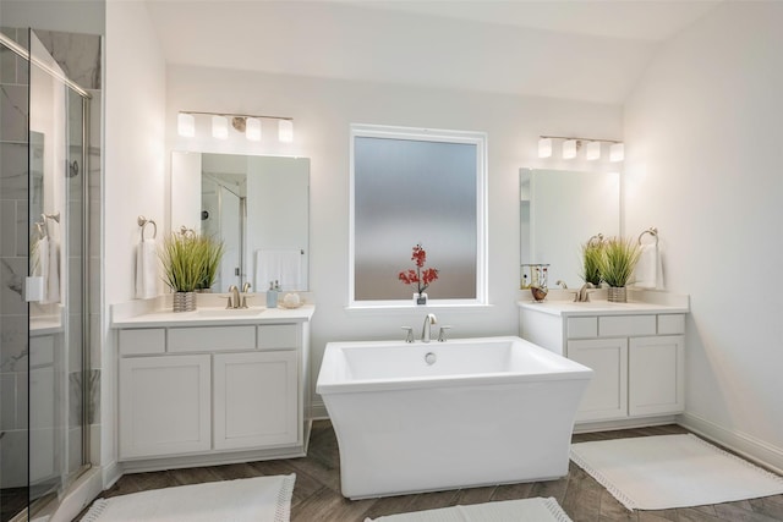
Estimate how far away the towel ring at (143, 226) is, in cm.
234.6
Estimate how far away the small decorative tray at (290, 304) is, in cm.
259.5
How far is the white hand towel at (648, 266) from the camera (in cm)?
285.0
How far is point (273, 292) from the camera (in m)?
2.619
